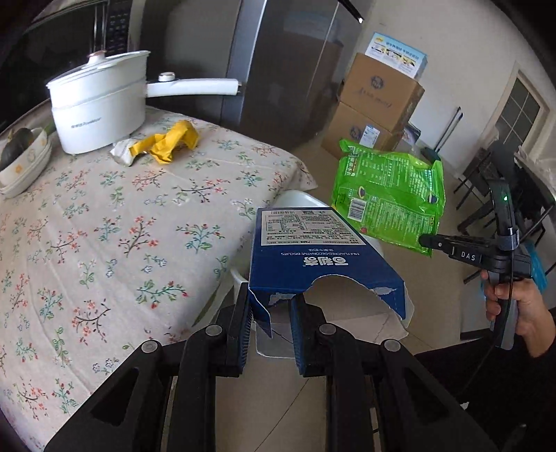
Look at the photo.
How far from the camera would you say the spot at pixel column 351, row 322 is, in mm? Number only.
107
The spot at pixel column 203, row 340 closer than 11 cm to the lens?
Yes.
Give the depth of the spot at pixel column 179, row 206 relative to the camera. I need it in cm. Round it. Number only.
25
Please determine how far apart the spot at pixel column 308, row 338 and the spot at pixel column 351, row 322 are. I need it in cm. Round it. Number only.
5
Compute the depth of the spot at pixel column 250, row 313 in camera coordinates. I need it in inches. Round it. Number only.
4
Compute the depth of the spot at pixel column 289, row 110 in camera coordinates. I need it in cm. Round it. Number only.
68
